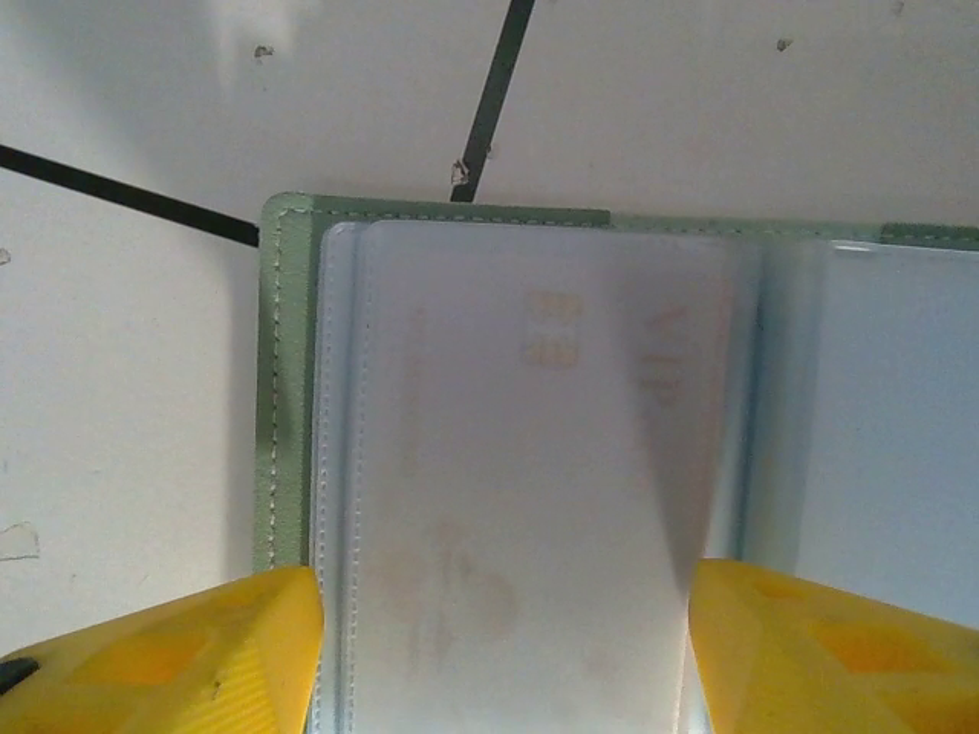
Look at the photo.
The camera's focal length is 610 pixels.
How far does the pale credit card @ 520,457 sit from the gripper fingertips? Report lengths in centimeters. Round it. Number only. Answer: 2
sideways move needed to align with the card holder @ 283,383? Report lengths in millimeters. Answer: 38 to the left
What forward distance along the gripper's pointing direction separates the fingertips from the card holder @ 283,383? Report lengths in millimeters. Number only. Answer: 25
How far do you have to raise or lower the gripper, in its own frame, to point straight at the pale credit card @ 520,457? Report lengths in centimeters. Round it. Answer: 2 up
